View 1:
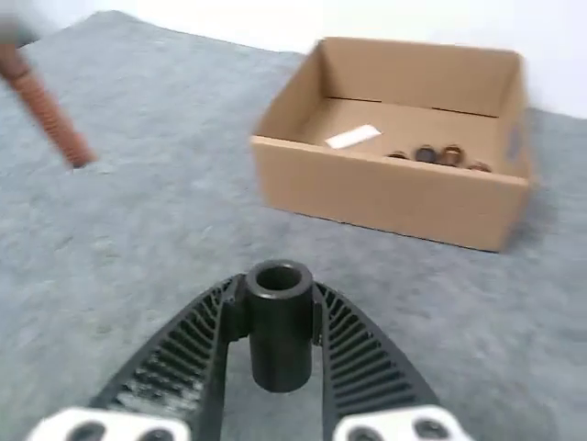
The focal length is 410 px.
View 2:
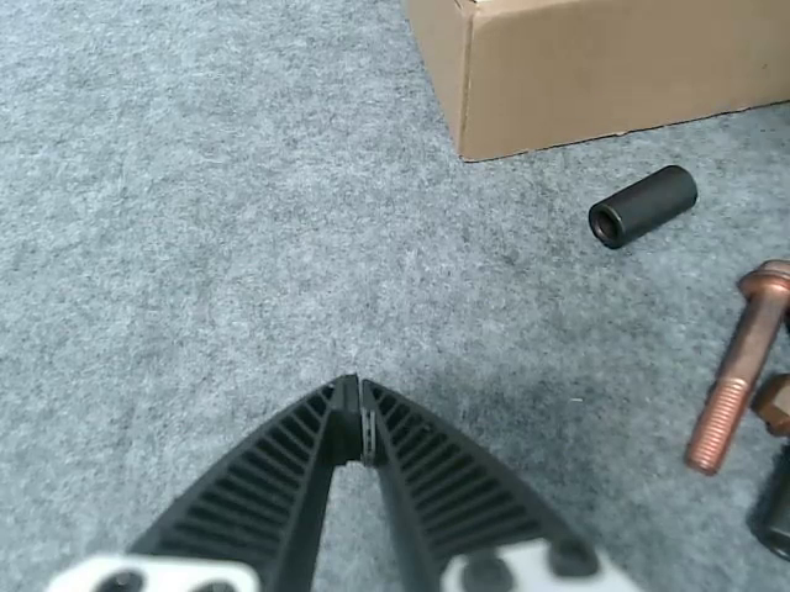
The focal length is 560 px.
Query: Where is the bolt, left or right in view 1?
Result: left
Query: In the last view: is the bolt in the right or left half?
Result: right
